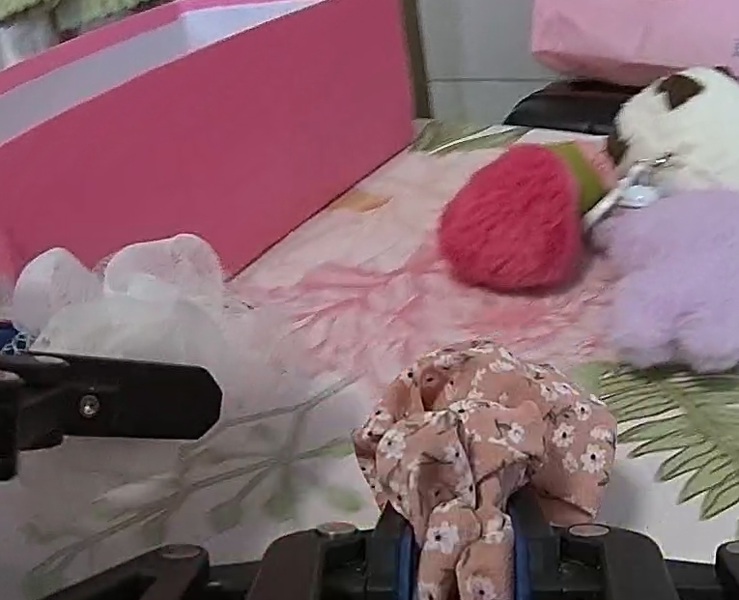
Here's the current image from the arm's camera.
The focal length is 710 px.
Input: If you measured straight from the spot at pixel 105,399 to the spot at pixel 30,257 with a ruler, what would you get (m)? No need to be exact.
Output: approx. 0.14 m
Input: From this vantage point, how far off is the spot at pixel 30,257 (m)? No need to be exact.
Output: approx. 0.25 m
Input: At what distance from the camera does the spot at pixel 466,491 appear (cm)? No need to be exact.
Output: approx. 12 cm
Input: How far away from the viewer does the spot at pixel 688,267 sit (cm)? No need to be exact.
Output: approx. 24 cm
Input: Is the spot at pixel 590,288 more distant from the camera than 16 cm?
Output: yes
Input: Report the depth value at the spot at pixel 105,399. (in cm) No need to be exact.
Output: approx. 14 cm
